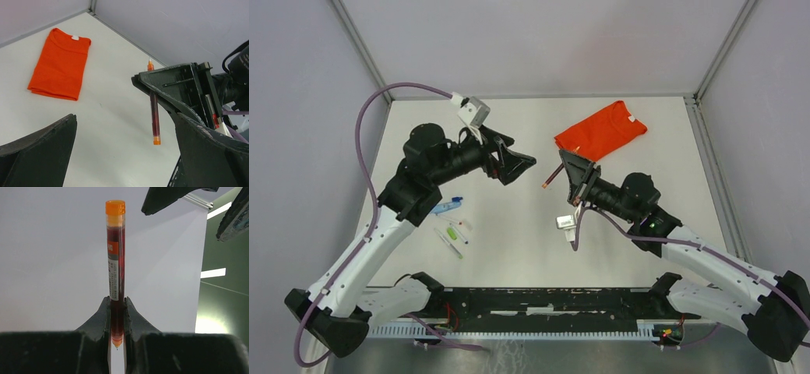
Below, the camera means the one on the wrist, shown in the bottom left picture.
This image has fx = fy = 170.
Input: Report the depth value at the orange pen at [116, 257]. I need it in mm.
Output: approximately 93 millimetres
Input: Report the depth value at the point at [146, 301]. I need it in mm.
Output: approximately 735 millimetres
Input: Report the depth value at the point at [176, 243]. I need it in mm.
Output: approximately 829 millimetres
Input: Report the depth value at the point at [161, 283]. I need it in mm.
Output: approximately 771 millimetres
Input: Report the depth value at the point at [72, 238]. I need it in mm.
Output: approximately 644 millimetres
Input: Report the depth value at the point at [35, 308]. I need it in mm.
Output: approximately 571 millimetres
